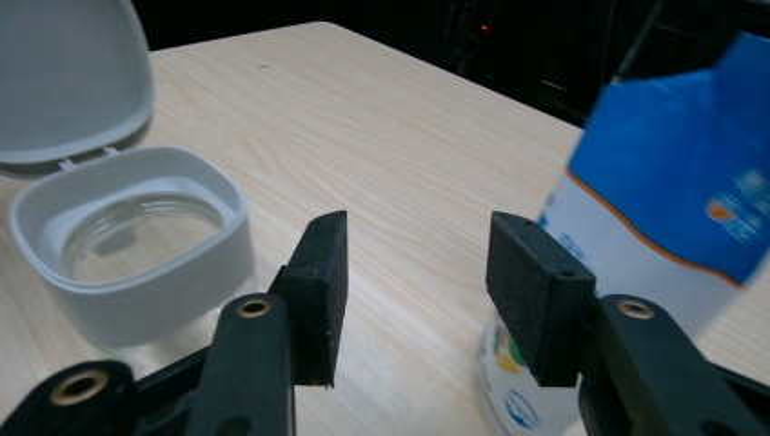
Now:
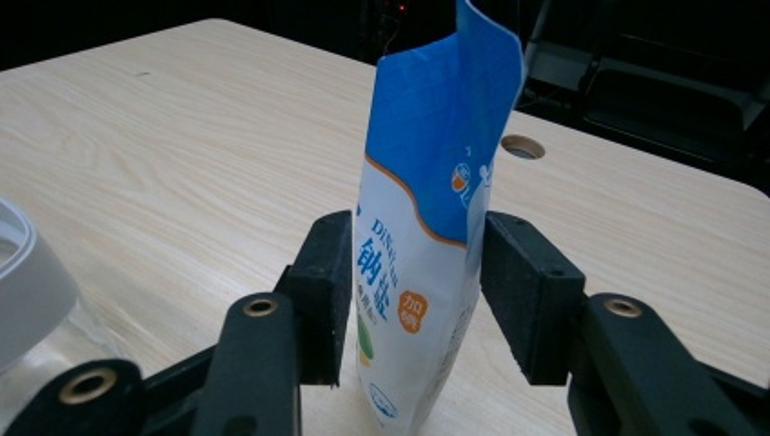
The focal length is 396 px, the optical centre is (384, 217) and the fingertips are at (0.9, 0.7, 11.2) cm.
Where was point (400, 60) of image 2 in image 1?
[635, 89]
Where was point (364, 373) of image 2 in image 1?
[501, 379]
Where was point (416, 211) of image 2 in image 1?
[633, 235]
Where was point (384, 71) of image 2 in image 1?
[611, 99]
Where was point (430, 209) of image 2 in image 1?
[667, 233]
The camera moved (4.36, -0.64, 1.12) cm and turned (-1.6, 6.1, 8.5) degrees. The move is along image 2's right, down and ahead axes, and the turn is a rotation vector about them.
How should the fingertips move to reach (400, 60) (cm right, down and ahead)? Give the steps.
Same point in image 1: (635, 89)
Lens distortion: small
With the camera's turn undone = (635, 89) rotated by (1.6, -6.1, -8.5) degrees = (561, 53)
Disparity in x = 561 − 400 = 161 px
Pixels from centre = 561 − 384 = 177 px
Depth = (focal length × move right − pixels from centre × move ahead) ÷ disparity = (396 × 4.36 − 177 × 1.12) ÷ 161 = (1726.56 − 198.24) ÷ 161 = 1528.32 ÷ 161 = 9.5 cm
Right of the camera = (x − centre x) × depth ÷ focal length = (400 − 384) × 9.5 ÷ 396 = 0.4 cm
Down from the camera = (y − centre y) × depth ÷ focal length = (60 − 217) × 9.5 ÷ 396 = -3.8 cm
Offset = (right, down, depth) − fingertips = (0.4, -3.8, 9.5) − (0.9, 0.7, 11.2) = (-0.5, -4.5, -1.7) cm
Is that point where the fingertips would close? no
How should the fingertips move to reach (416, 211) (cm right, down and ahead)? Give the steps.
Same point in image 1: (633, 235)
Lens distortion: small
With the camera's turn undone = (633, 235) rotated by (1.6, -6.1, -8.5) degrees = (577, 191)
Disparity in x = 577 − 416 = 161 px
Pixels from centre = 577 − 384 = 193 px
Depth = (focal length × move right − pixels from centre × move ahead) ÷ disparity = (396 × 4.36 − 193 × 1.12) ÷ 161 = (1726.56 − 216.16) ÷ 161 = 1510.4 ÷ 161 = 9.4 cm
Right of the camera = (x − centre x) × depth ÷ focal length = (416 − 384) × 9.4 ÷ 396 = 0.8 cm
Down from the camera = (y − centre y) × depth ÷ focal length = (211 − 217) × 9.4 ÷ 396 = -0.1 cm
Offset = (right, down, depth) − fingertips = (0.8, -0.1, 9.4) − (0.9, 0.7, 11.2) = (-0.1, -0.8, -1.8) cm
Is that point where the fingertips would close? maybe
